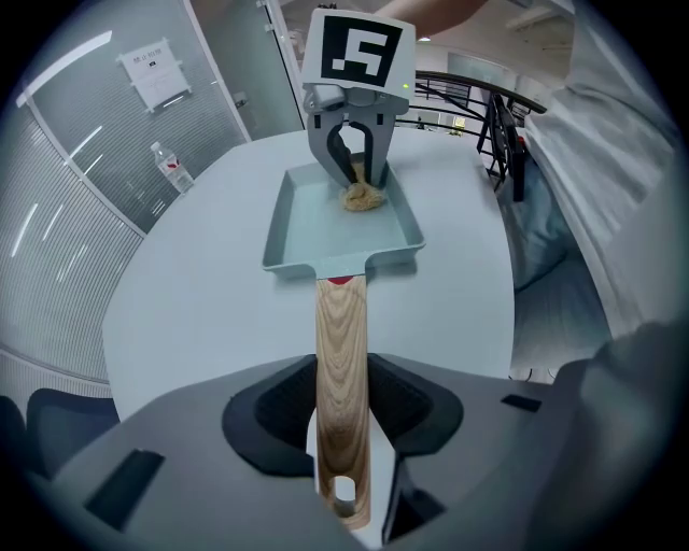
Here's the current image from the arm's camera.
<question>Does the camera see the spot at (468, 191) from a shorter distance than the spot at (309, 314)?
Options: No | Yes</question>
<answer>No</answer>
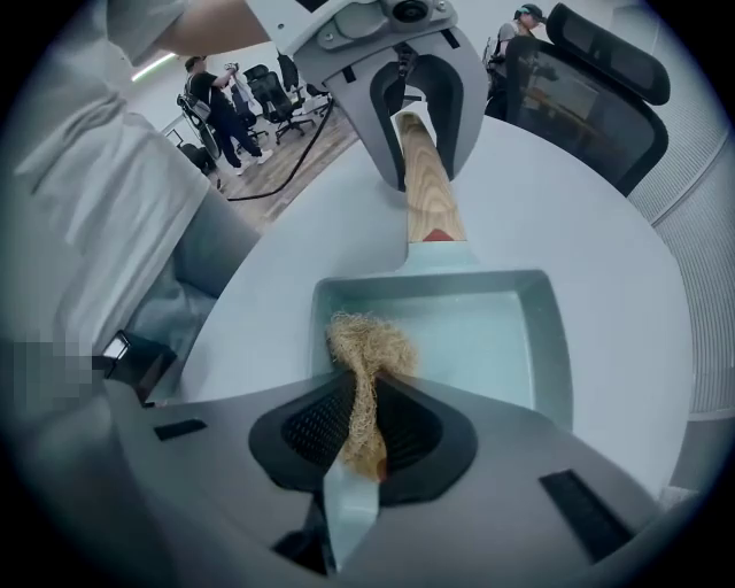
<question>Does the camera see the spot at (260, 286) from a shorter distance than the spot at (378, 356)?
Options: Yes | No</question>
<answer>No</answer>
